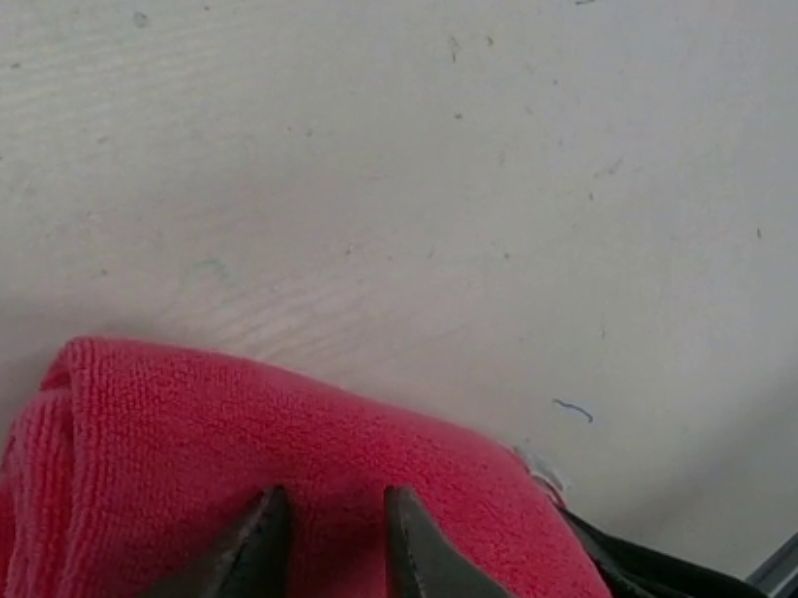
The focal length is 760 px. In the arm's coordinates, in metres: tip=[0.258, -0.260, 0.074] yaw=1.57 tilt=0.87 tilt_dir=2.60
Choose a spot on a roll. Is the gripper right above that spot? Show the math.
Roll: at (192, 434)
Going straight down, the gripper lands at: (337, 496)
Error right in the image ≈ -0.028 m
Error up in the image ≈ 0.015 m
Image right, in the arm's axes = (cos(yaw), sin(yaw)) = (cos(1.57), sin(1.57)) = (0.001, 1.000)
Image up, in the arm's axes = (-sin(yaw), cos(yaw)) = (-1.000, 0.001)
Move = error right · image right + error up · image up = -0.028 · (0.001, 1.000) + 0.015 · (-1.000, 0.001) = (-0.015, -0.028) m
New position = tip + move = (0.258, -0.260) + (-0.015, -0.028) = (0.243, -0.288) m
Distance to move = √((-0.015)² + (-0.028)²) = 0.032 m
Lined up (within 0.02 m)? 0.032 ≥ 0.02, so no
